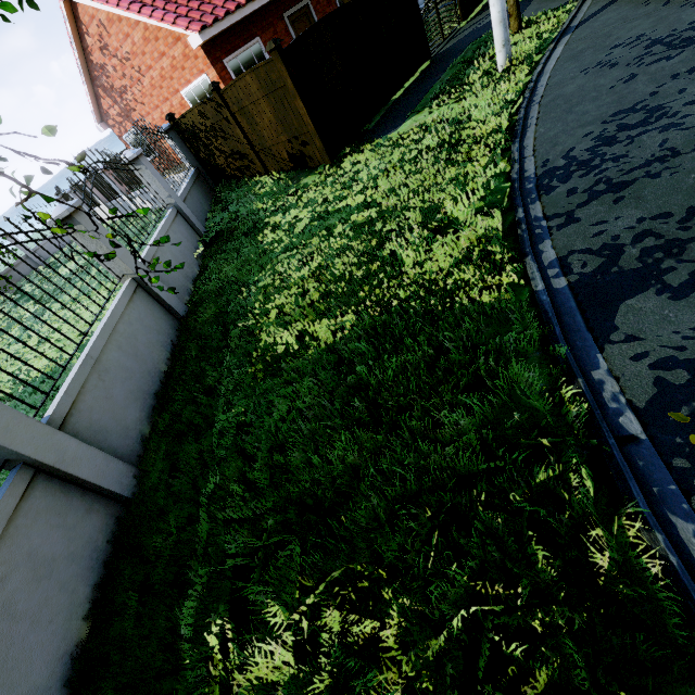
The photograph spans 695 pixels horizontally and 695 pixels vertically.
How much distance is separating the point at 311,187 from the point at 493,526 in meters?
8.38

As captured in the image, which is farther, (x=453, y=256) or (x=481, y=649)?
(x=453, y=256)

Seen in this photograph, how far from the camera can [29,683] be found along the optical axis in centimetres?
284

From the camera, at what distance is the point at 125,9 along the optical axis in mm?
11242

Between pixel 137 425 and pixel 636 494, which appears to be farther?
pixel 137 425

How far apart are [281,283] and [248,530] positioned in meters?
3.89

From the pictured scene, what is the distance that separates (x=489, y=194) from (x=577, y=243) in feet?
6.02

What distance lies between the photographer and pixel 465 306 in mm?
3652

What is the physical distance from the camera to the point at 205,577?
3.01 m

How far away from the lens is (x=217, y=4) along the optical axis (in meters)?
11.4

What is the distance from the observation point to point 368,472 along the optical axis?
119 inches

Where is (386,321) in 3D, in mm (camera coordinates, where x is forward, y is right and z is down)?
(4211, 467, -309)

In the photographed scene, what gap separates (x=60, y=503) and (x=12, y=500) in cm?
44

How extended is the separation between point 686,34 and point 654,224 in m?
4.78

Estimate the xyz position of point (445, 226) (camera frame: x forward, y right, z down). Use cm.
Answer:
(512, 145, -178)

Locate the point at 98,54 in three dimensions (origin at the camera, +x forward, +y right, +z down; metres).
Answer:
(14.02, -10.05, -11.80)

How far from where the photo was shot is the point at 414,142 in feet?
24.6

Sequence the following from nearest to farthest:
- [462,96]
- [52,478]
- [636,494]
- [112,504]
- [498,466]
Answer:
[636,494], [498,466], [52,478], [112,504], [462,96]

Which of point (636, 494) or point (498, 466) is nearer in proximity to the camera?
point (636, 494)

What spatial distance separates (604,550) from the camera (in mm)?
2119

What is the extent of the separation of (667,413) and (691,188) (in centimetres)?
266

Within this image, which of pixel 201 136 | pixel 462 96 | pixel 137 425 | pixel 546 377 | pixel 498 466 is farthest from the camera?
pixel 201 136

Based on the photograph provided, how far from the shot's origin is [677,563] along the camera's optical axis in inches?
74.9
